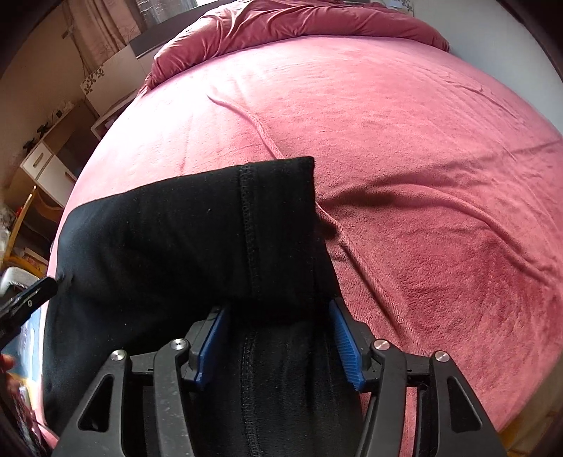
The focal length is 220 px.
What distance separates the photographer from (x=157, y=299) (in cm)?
10.1

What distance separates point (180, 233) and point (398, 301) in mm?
138

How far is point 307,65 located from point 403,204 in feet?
1.29

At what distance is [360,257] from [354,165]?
0.09 meters

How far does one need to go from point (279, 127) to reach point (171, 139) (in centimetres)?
17.7

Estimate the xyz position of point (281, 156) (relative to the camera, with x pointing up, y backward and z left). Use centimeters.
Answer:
(8.4, -19.5, -0.3)

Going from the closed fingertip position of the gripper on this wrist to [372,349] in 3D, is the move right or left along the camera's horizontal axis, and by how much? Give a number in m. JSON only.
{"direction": "right", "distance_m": 0.034}

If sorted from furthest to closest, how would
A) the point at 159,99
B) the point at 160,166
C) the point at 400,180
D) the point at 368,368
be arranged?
the point at 159,99 → the point at 160,166 → the point at 400,180 → the point at 368,368

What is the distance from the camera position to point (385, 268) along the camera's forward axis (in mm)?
142

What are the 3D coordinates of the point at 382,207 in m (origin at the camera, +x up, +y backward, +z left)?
(0.031, -0.160, -0.084)

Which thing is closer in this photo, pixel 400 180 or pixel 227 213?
pixel 227 213

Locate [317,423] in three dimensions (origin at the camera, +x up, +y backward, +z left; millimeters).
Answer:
(-78, -71, -17)

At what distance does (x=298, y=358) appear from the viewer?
0.10 meters

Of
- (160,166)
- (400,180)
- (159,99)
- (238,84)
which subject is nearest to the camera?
(400,180)

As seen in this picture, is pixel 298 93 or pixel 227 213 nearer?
pixel 227 213

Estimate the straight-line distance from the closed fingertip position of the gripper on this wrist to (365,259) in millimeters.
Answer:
69

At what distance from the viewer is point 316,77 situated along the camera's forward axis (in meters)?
0.29

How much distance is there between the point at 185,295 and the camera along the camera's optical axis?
0.346 ft

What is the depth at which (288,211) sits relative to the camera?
0.10 m

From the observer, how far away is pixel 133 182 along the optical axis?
0.25 metres

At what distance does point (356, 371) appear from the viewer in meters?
0.07

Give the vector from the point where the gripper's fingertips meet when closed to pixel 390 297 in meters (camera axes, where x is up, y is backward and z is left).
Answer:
(0.002, -0.001, -0.074)

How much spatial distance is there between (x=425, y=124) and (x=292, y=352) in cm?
28.4

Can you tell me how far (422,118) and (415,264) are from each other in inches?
8.12

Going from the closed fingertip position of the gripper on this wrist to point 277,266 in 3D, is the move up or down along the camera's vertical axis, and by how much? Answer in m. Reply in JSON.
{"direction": "up", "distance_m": 0.027}

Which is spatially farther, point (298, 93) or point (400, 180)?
point (298, 93)

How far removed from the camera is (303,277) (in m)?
0.10
